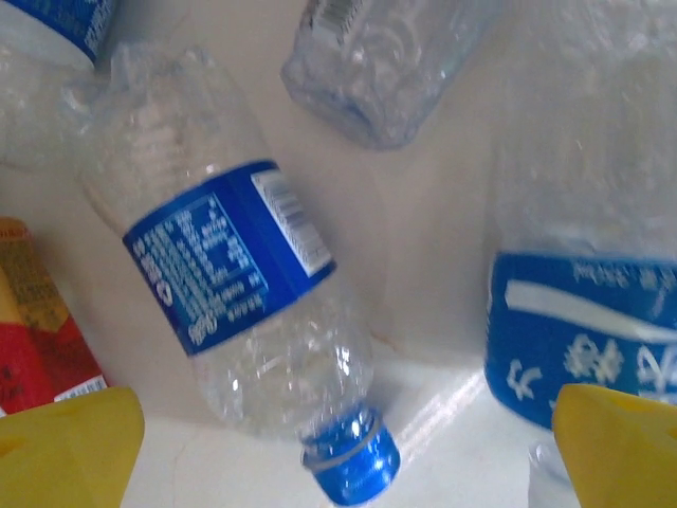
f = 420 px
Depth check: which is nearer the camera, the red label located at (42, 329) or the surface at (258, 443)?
I'd say the red label located at (42, 329).
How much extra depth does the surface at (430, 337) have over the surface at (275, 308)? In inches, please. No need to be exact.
The surface at (430, 337) is 2 inches farther back.
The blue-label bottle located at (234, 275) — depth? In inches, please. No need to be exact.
4 inches or so.
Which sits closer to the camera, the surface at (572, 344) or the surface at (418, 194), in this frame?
The surface at (572, 344) is in front.
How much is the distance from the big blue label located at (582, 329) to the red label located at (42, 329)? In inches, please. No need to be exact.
roughly 7 inches
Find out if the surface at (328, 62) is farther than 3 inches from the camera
yes
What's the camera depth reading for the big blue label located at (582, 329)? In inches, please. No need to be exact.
Depth: 4 inches.
